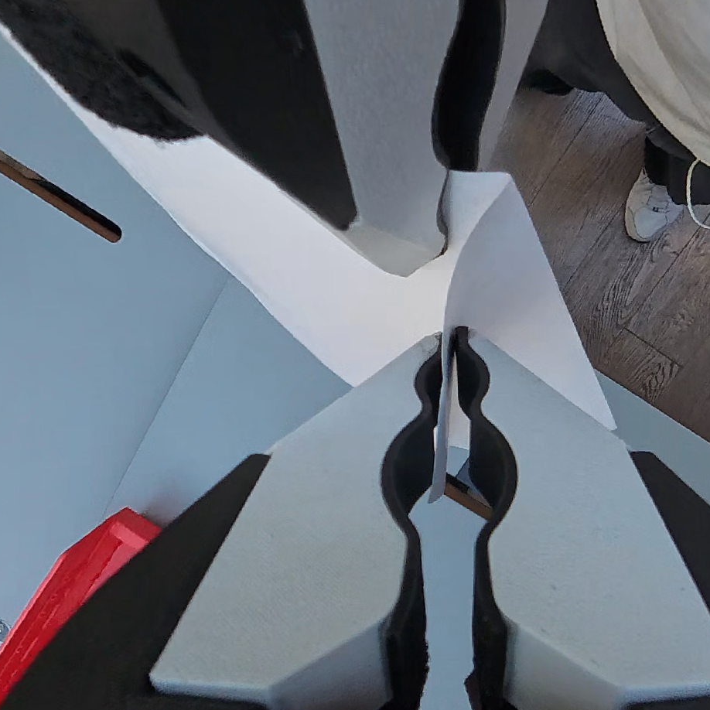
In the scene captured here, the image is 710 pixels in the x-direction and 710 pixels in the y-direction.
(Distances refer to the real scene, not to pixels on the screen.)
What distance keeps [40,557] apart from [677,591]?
87.8cm

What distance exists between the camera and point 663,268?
4.187 ft

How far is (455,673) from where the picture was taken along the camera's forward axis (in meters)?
0.62

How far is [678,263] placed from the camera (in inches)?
49.90

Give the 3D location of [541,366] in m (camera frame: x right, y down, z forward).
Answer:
(0.054, 0.004, 0.168)

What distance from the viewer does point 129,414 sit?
2.466ft

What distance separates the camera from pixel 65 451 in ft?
2.55

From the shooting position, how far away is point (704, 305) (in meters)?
1.27

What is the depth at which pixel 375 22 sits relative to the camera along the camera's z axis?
0.07 m

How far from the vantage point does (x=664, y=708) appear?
56 mm

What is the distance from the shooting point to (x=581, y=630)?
64mm

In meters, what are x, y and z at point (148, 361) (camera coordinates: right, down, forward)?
(-0.213, 0.012, 0.734)

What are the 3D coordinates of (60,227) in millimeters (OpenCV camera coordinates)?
(-292, -128, 723)
